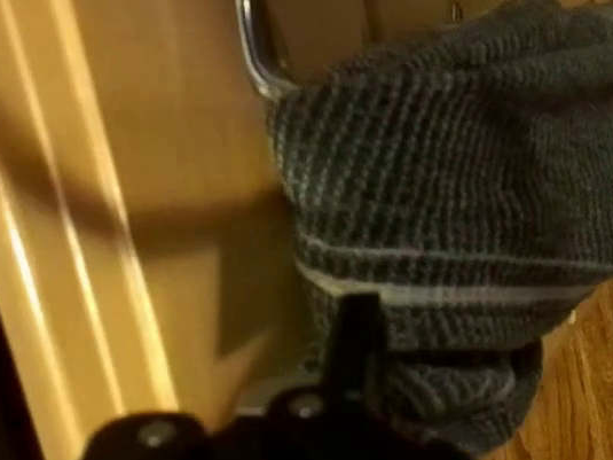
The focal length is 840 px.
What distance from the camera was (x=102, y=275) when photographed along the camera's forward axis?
0.164 meters

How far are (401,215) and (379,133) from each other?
0.019 metres

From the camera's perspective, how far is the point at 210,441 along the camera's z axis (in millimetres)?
115

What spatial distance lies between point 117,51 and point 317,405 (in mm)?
85

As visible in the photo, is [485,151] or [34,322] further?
[485,151]

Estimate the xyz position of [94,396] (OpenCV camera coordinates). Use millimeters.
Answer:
(-39, 31, 165)

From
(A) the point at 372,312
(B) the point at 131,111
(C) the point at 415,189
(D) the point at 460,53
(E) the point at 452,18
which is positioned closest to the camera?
(A) the point at 372,312

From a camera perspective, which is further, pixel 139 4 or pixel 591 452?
pixel 591 452

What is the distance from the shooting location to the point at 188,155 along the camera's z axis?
0.181 metres

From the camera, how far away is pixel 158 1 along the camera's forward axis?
178 mm

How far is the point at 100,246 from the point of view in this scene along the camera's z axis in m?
0.163

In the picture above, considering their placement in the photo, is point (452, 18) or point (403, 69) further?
point (452, 18)

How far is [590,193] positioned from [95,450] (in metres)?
0.181

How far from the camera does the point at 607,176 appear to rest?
0.850 feet

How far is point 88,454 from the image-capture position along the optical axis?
10.9cm

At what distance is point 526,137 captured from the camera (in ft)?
0.744

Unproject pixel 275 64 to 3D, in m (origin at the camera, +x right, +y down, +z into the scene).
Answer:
(-0.007, -0.039, 0.206)

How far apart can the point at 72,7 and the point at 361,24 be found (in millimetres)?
113

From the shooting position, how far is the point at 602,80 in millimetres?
266

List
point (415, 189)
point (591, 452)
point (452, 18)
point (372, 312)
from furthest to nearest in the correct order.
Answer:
point (591, 452)
point (452, 18)
point (415, 189)
point (372, 312)

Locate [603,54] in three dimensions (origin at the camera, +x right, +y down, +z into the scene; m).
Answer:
(0.100, -0.060, 0.274)

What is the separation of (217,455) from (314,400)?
0.57 inches

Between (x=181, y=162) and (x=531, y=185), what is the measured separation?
9.6cm
